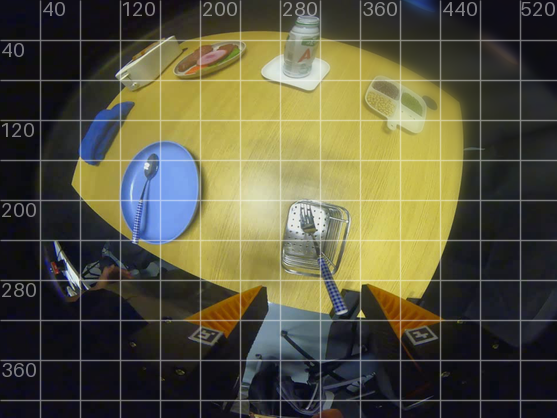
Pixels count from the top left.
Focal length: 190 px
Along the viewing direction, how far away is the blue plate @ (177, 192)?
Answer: Around 0.321 m
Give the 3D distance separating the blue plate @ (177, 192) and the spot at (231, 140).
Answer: Around 0.147 m
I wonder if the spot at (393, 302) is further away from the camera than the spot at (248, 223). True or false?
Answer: False
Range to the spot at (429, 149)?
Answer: Around 0.301 m
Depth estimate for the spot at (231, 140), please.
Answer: Around 0.326 m
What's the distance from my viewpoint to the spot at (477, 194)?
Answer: Around 0.327 m
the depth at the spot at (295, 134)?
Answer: Around 0.320 m
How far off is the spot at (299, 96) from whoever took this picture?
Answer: Around 0.325 m
